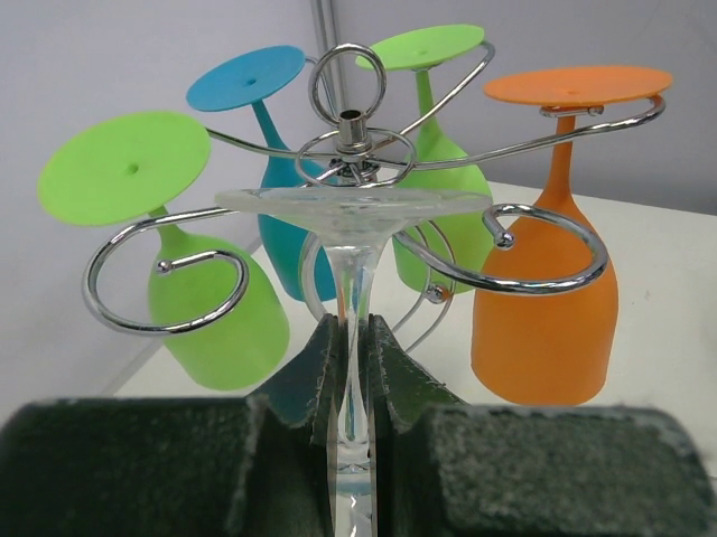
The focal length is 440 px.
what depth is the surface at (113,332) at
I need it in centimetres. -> approx. 52.6 cm
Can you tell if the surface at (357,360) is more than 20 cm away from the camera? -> no
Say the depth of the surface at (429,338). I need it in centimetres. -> approx. 52.2 cm
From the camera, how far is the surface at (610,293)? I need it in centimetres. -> approx. 22.3 cm
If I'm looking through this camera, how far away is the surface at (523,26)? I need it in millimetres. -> approx. 622 mm
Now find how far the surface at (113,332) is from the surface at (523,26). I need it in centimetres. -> approx. 68.8 cm
